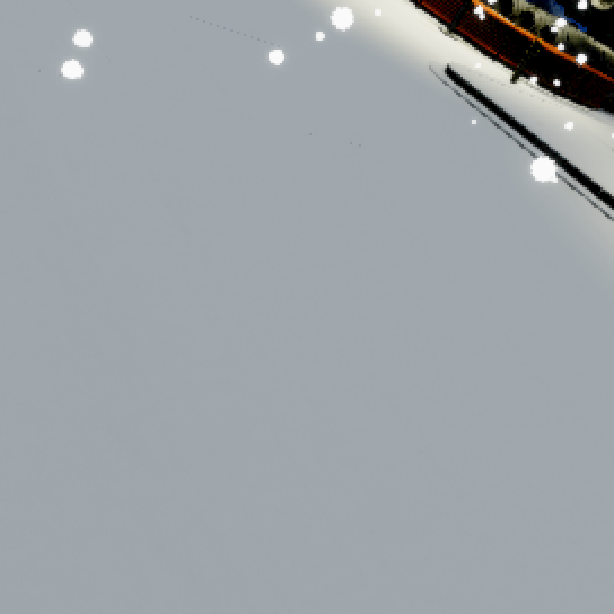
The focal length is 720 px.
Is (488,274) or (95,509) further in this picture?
(488,274)

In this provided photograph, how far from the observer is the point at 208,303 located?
4.79 metres

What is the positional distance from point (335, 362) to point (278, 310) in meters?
0.54

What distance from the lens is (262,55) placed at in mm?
10007

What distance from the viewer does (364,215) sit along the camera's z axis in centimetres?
718

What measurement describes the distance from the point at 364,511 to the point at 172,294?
1766 mm

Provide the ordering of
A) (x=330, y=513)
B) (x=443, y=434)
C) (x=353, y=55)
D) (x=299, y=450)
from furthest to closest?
(x=353, y=55), (x=443, y=434), (x=299, y=450), (x=330, y=513)

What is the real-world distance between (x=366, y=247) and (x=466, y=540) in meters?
3.05

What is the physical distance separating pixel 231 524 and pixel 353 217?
4.01 metres

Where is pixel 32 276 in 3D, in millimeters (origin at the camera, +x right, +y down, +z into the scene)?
(-1532, -199, 4199)

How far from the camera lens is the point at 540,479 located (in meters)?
4.99

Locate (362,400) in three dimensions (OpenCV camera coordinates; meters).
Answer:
(0.37, 0.57, 4.73)

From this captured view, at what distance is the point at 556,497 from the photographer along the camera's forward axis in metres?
4.92

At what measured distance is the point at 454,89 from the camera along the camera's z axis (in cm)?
1474

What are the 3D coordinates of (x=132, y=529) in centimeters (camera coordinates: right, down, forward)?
(-73, 92, 330)

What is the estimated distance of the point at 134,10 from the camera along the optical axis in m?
8.86

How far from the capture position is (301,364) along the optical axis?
4.74 m

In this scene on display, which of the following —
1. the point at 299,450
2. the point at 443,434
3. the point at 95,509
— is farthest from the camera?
the point at 443,434

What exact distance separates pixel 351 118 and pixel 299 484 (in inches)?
264

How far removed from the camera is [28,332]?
386 cm

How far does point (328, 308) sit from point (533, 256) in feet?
13.8

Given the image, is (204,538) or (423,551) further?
(423,551)

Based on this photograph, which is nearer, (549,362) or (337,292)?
(337,292)
